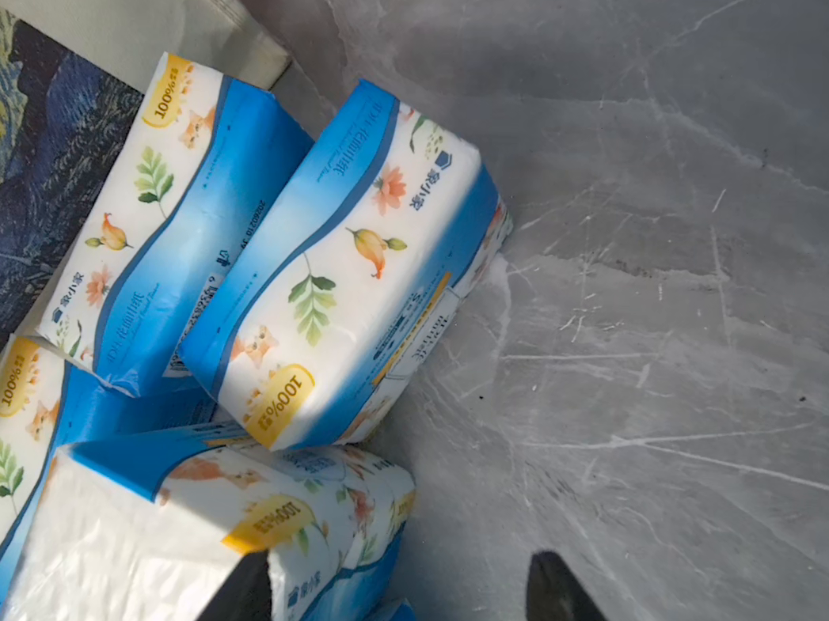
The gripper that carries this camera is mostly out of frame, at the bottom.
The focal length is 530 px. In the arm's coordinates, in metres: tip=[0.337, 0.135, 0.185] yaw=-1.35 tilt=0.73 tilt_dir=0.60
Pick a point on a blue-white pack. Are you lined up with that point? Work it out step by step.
Blue-white pack: at (213, 149)
Spot straight below the gripper: (514, 467)
Offset right in the picture ~ -0.111 m
Offset up in the picture ~ 0.125 m
Picture right, in the arm's axes = (cos(yaw), sin(yaw)) = (cos(-1.35), sin(-1.35)) = (0.219, -0.976)
Picture up, in the arm's axes = (-sin(yaw), cos(yaw)) = (0.976, 0.219)
Move = offset right * picture right + offset up * picture up = -0.111 * (0.219, -0.976) + 0.125 * (0.976, 0.219) = (0.098, 0.136) m
Target = tip + move = (0.337, 0.135) + (0.098, 0.136) = (0.435, 0.271) m
Distance to move = sqrt(0.098**2 + 0.136**2) = 0.168 m
Lined up (within 0.02 m)? 0.168 >= 0.02, so no
